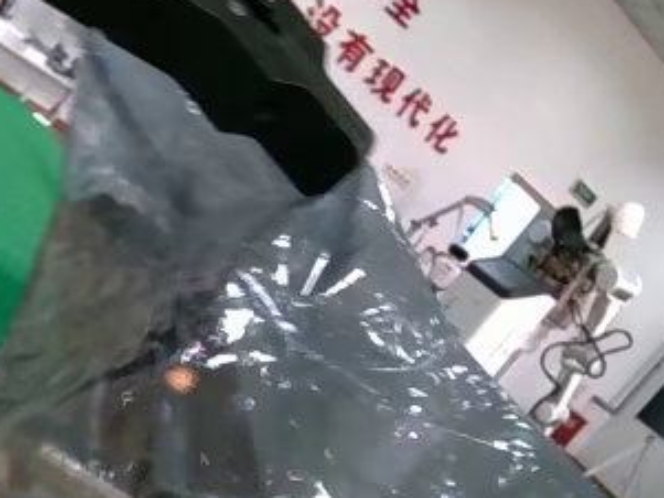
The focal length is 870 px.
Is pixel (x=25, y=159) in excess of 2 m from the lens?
No.

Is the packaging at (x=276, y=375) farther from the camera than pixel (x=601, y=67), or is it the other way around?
Pixel (x=601, y=67).

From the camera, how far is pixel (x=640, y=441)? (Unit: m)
Approx. 7.14 m.

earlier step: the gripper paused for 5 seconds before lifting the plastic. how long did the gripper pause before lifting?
it paused for 5 seconds.

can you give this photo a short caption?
gripper holding up clear plastic in a robot lab

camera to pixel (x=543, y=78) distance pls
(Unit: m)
Approx. 6.56 m.

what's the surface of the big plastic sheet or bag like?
shiny, crinkled and see-through

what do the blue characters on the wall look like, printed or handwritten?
the characters on the wall are actually red, and they look printed.

